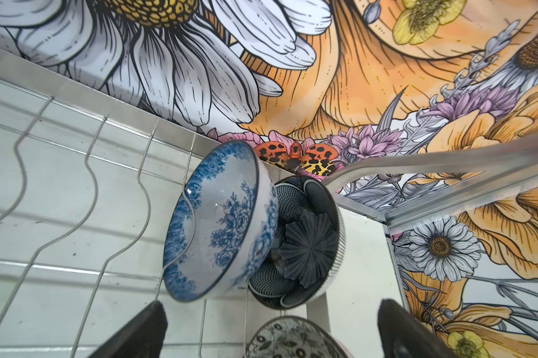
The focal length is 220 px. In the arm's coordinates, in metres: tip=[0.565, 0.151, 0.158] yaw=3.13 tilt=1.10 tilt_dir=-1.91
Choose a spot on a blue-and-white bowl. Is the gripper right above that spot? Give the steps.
Blue-and-white bowl: at (229, 188)
Where the gripper would land: (185, 322)
Error right in the image ≈ 0.008 m
Error up in the image ≈ 0.104 m
Image right, in the arm's axes = (cos(yaw), sin(yaw)) = (cos(3.13), sin(3.13)) = (-1.000, 0.012)
Image up, in the arm's axes = (-sin(yaw), cos(yaw)) = (-0.012, -1.000)
Move = error right × image right + error up × image up = 0.008 × (-1.000, 0.012) + 0.104 × (-0.012, -1.000) = (-0.009, -0.104) m
New position = tip + move = (0.565, 0.151) + (-0.009, -0.104) = (0.556, 0.047) m
Distance to move = √((-0.009)² + (-0.104)²) = 0.104 m
Lined up (within 0.02 m)? 0.104 ≥ 0.02, so no
